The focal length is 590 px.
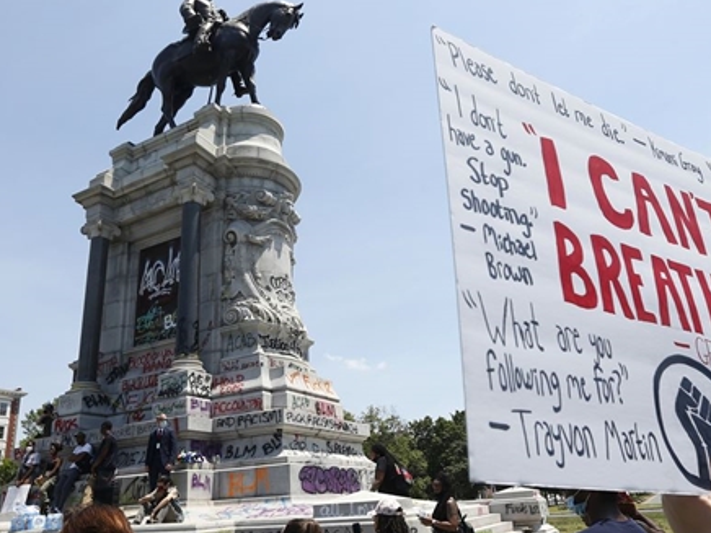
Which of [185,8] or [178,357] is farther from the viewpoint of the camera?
[185,8]

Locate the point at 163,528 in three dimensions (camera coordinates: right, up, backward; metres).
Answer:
(-2.80, -3.82, -8.30)

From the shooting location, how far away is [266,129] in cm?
1773

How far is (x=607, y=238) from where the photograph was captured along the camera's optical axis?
245 centimetres

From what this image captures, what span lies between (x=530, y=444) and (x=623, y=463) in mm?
357

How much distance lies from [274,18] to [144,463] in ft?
44.3

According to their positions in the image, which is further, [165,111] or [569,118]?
[165,111]

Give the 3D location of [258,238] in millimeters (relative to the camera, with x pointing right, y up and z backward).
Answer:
(-2581, 727, -15440)

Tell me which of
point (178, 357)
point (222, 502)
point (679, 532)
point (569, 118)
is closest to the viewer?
point (679, 532)

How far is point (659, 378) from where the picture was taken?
2196mm

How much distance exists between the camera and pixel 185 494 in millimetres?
11462

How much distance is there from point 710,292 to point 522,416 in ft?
4.49

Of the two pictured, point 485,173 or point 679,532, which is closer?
point 679,532

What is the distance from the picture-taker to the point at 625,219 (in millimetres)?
2559

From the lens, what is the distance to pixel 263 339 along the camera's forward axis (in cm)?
1428

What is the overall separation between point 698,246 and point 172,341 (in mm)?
14188

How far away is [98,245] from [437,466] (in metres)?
48.3

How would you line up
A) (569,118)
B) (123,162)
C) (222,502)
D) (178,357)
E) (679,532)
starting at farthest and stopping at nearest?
(123,162)
(178,357)
(222,502)
(569,118)
(679,532)

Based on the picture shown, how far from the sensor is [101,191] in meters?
17.4

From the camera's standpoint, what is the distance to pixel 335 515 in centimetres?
918

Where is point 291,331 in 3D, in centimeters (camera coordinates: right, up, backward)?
(-166, -167, -1486)

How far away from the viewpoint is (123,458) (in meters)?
13.2

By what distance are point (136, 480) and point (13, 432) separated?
6563 centimetres
